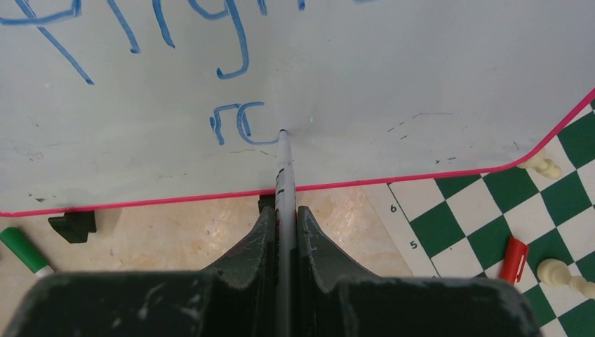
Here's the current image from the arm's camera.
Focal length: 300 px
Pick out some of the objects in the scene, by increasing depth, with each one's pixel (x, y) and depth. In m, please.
whiteboard: [108, 102]; 0.153 m
black plastic clip: [74, 227]; 0.223 m
green marker: [12, 238]; 0.240 m
cream chess piece: [544, 166]; 0.248 m
red marker: [516, 252]; 0.254 m
cream chess piece: [553, 272]; 0.254 m
green white chessboard: [462, 227]; 0.260 m

